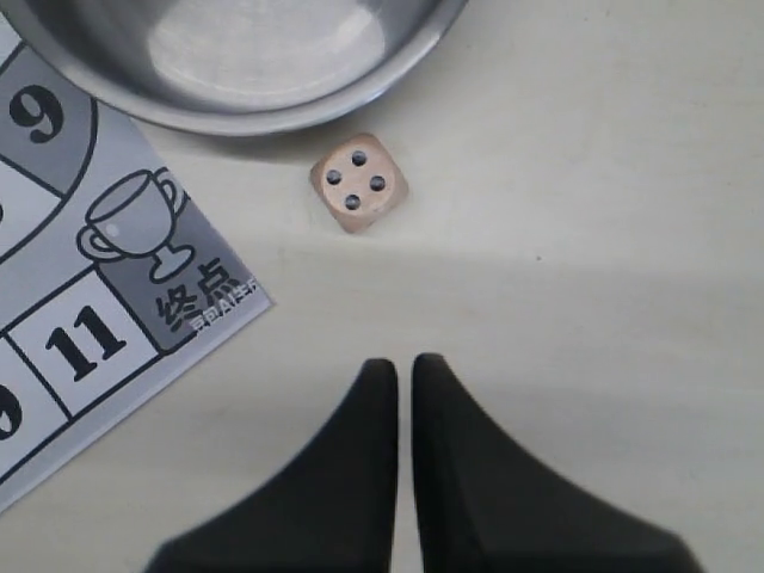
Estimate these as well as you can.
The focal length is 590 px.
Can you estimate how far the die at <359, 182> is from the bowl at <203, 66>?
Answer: approx 85 mm
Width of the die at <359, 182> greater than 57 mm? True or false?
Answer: False.
